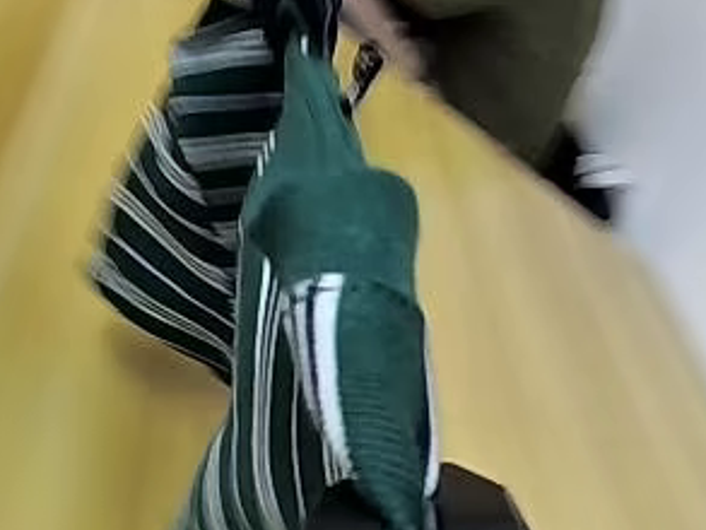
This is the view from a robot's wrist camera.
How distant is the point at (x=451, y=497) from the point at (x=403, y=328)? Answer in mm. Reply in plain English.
23 mm or so.
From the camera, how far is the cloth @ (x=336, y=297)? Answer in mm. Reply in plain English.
Around 91 mm.
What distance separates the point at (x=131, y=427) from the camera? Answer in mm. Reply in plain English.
It's roughly 362 mm from the lens.
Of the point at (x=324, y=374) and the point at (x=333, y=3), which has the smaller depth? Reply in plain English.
The point at (x=324, y=374) is closest.
